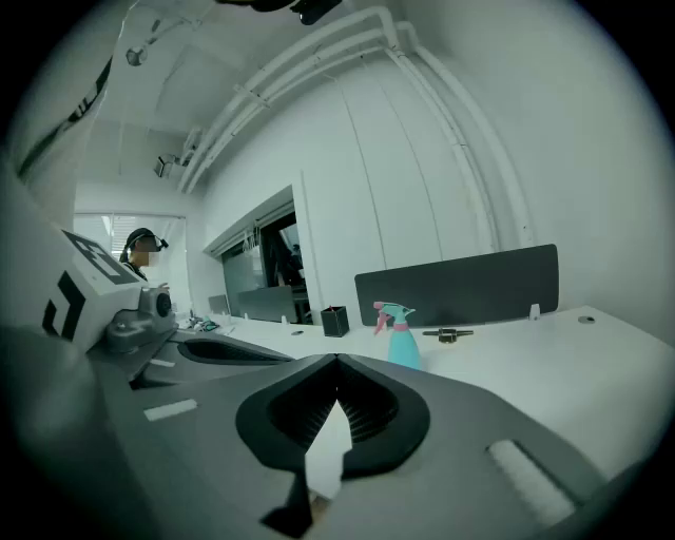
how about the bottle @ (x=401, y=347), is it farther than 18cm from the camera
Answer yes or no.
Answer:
yes
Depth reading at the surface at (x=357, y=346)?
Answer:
54.4cm
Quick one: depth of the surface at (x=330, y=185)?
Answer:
96.2cm
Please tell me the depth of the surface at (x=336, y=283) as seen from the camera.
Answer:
100.5cm
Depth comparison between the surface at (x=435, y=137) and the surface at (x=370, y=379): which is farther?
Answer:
the surface at (x=435, y=137)
